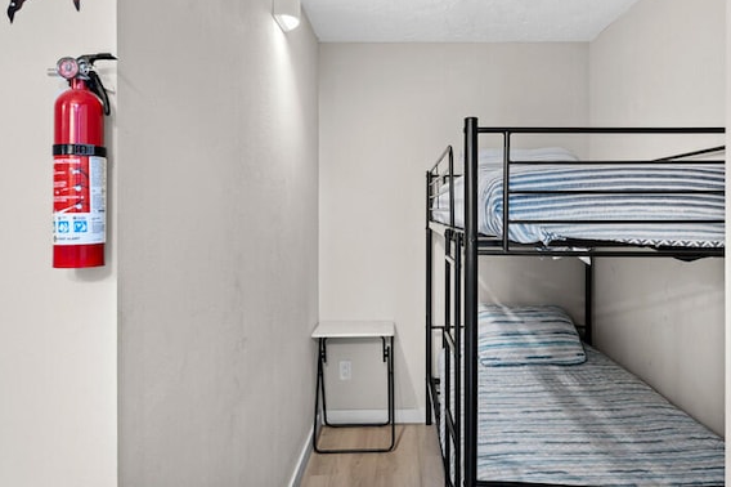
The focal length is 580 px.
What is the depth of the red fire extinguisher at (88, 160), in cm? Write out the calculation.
Edge pixels: (82, 55), (82, 269)
Real size ≈ 34.4 cm
Apparent size = 269 - 55 = 214 px
Depth = focal length × real size / apparent size = 580 × 34.4 / 214 = 93.2 cm
